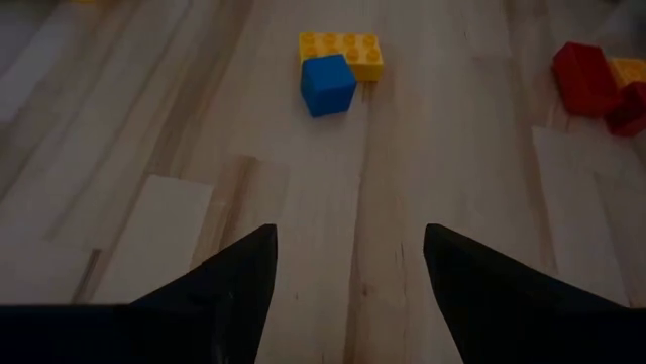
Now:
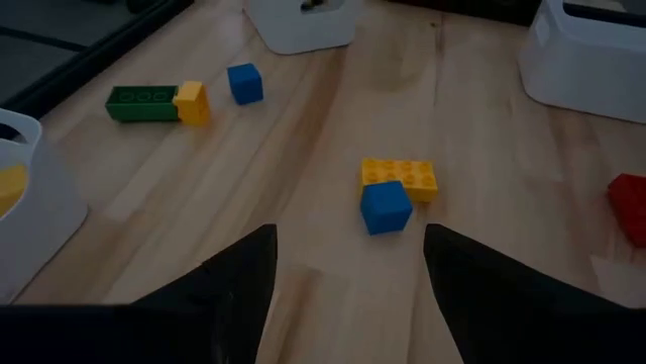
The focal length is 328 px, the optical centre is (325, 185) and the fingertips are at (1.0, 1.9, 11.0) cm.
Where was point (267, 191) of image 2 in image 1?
[193, 73]
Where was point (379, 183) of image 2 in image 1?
[319, 57]
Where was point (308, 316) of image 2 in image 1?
[248, 207]
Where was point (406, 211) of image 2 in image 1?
[349, 88]
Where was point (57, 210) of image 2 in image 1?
out of view
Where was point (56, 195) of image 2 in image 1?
out of view
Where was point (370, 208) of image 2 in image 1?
[310, 87]
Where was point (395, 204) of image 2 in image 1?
[337, 81]
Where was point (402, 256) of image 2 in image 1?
[347, 138]
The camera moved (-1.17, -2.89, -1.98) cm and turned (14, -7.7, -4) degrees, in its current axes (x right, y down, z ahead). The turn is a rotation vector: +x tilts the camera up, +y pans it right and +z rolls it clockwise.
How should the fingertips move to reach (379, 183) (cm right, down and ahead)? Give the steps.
Match in image 1: (319, 57)
Lens distortion: small
With the camera's turn undone = (319, 57) rotated by (-14, 7.7, 4) degrees = (368, 144)
Disparity in y = 144 - 183 = -39 px
Pixels from centre = 144 - 185 = -41 px
Depth = (focal length × move down - pixels from centre × move ahead) / disparity = (328 × (-2.89) - (-41) × (-1.98)) / (-39) = (-947.92 - 81.18) / (-39) = -1029.1 / (-39) = 26.4 cm
Right of the camera = (x - centre x) × depth / focal length = (379 - 325) × 26.4 / 328 = 4.3 cm
Down from the camera = (y - centre y) × depth / focal length = (183 - 185) × 26.4 / 328 = -0.2 cm
From the fingertips = (right, down, depth) - fingertips = (4.3, -0.2, 26.4) - (1.0, 1.9, 11.0) = (3.3, -2.1, 15.4) cm
Would closing now pinch that exact spot? no
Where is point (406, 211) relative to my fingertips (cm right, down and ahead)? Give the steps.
Match in image 1: (349, 88)
Lens distortion: small
With the camera's turn undone = (349, 88) rotated by (-14, 7.7, 4) degrees = (396, 173)
Disparity in y = 173 - 211 = -38 px
Pixels from centre = 173 - 185 = -12 px
Depth = (focal length × move down - pixels from centre × move ahead) / disparity = (328 × (-2.89) - (-12) × (-1.98)) / (-38) = (-947.92 - 23.76) / (-38) = -971.68 / (-38) = 25.6 cm
Right of the camera = (x - centre x) × depth / focal length = (406 - 325) × 25.6 / 328 = 6.3 cm
Down from the camera = (y - centre y) × depth / focal length = (211 - 185) × 25.6 / 328 = 2.0 cm
From the fingertips = (right, down, depth) - fingertips = (6.3, 2.0, 25.6) - (1.0, 1.9, 11.0) = (5.3, 0.1, 14.6) cm
Would closing now pinch that exact spot? no
